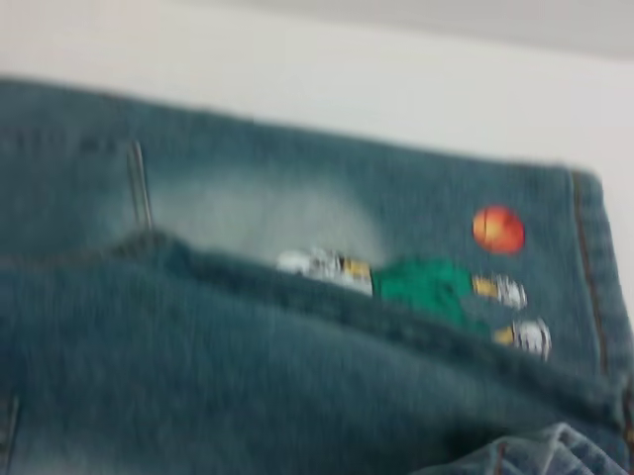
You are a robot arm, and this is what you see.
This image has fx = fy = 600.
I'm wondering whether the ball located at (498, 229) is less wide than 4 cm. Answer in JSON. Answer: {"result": true}
